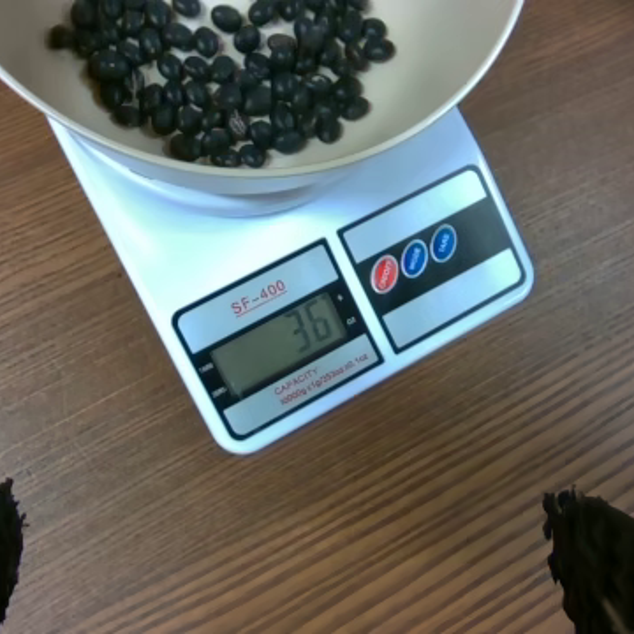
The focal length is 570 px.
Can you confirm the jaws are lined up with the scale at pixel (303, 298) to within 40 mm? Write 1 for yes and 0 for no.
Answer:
1
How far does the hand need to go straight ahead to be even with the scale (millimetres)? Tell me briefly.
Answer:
135 mm.
